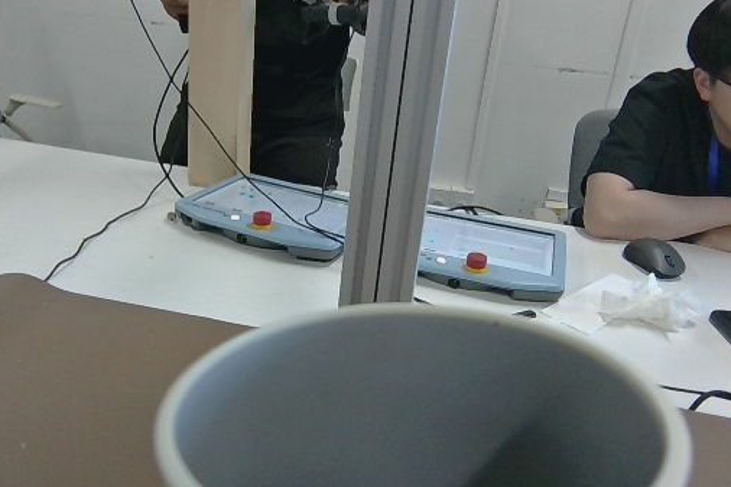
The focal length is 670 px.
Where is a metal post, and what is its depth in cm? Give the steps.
Pixel: (396, 91)
Endpoints: (361, 84), (443, 94)
Size in the image = √((443 − 361)² + (94 − 84)²) = 83 px
Real size ≈ 6.0 cm
Depth = focal length × real size ÷ size in the image = 670 × 6.0 ÷ 83 = 48.4 cm
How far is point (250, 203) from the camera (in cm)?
111.4
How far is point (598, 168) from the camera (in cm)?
121.6
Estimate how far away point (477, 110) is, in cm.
237.6
